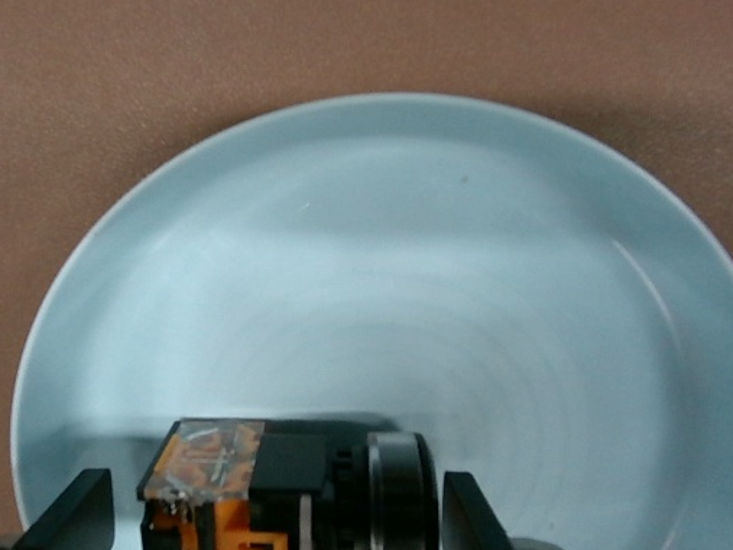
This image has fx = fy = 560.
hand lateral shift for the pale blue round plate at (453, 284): Right: 4.5 cm.
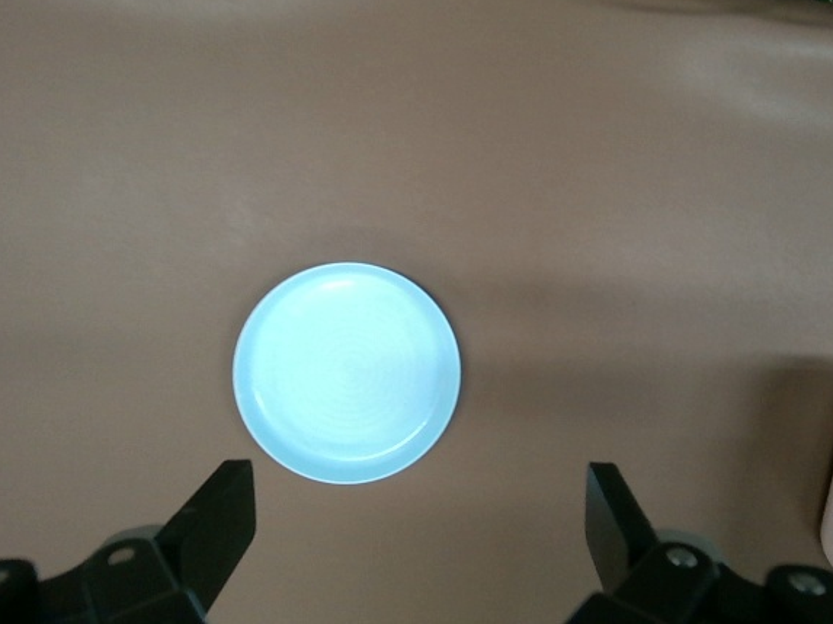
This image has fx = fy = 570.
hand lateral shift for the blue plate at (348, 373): Left: 8.2 cm.
